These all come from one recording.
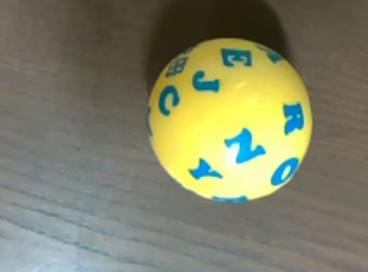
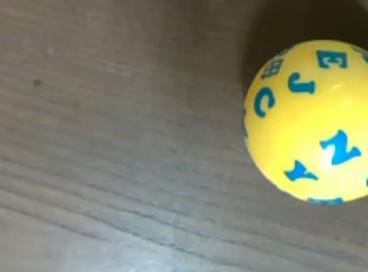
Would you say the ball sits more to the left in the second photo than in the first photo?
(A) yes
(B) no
B
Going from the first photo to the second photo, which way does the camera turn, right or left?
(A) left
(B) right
A
